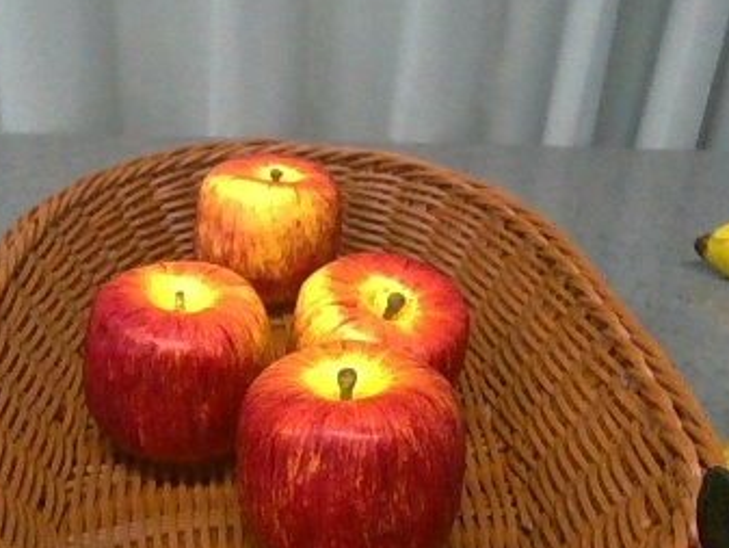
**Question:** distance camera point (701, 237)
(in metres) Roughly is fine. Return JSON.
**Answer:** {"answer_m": 0.51}

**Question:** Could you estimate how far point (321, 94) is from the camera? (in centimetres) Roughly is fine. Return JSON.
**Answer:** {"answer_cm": 70}

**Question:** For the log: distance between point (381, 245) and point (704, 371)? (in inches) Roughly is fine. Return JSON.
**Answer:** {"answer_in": 6}

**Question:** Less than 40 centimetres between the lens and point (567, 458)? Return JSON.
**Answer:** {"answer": true}

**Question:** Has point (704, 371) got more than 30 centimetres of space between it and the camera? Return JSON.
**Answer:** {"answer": true}

